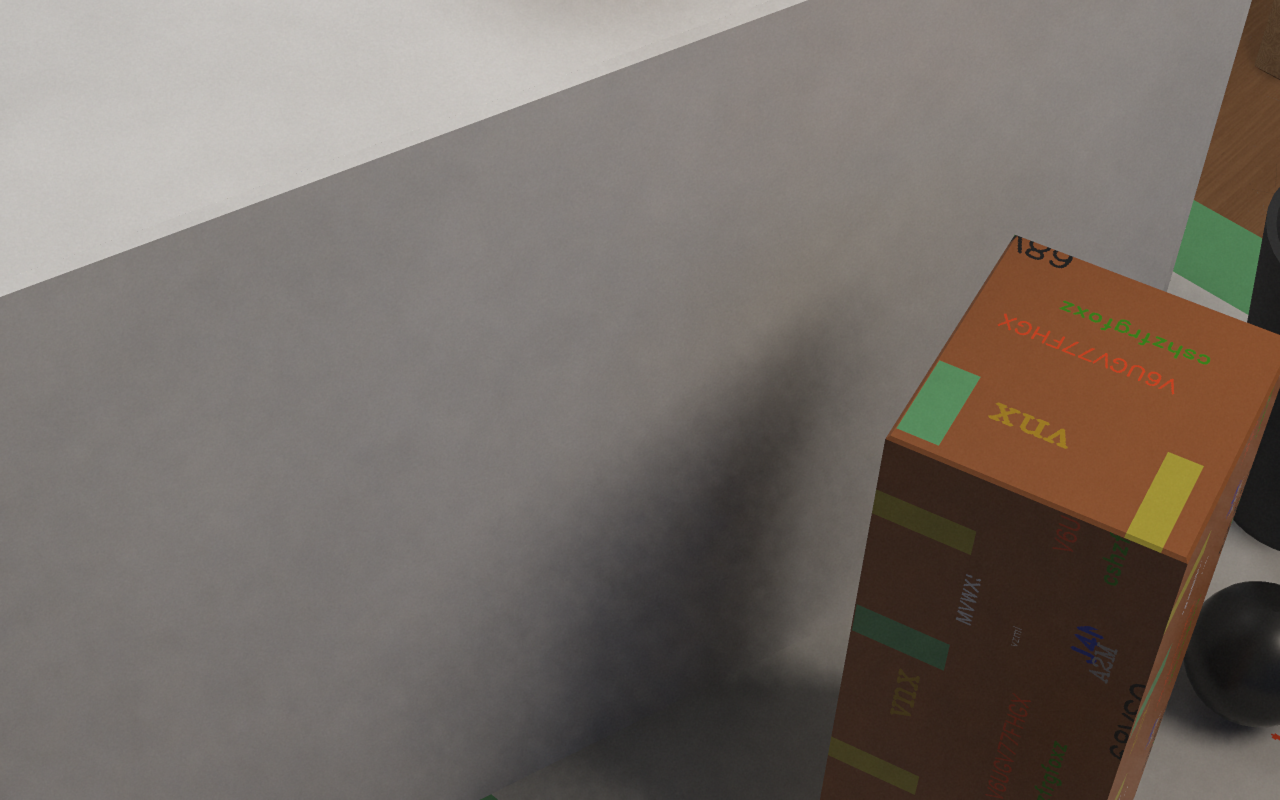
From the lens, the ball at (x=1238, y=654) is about 27 inches away.
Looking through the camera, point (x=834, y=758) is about 24 inches away.
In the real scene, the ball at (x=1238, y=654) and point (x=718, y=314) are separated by 8 inches, point to point.
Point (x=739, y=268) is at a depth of 23 inches.
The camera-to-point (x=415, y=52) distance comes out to 20 inches.
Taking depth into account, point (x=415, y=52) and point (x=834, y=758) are 9 inches apart.
